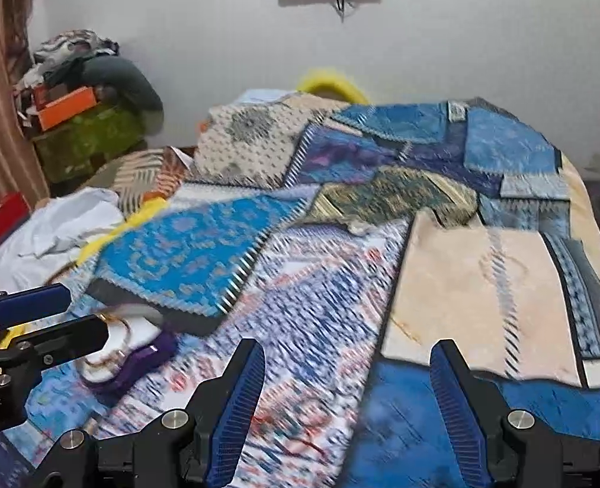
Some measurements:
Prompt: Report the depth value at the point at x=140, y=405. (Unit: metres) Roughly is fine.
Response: Approximately 0.23 metres

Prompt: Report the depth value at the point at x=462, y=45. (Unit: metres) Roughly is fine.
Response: Approximately 1.19 metres

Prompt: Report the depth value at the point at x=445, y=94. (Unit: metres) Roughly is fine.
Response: Approximately 1.34 metres

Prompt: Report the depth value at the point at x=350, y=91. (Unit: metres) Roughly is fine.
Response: Approximately 1.43 metres

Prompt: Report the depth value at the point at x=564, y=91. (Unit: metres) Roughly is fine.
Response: Approximately 1.14 metres

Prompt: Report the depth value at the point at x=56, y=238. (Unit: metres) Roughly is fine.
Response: Approximately 0.76 metres

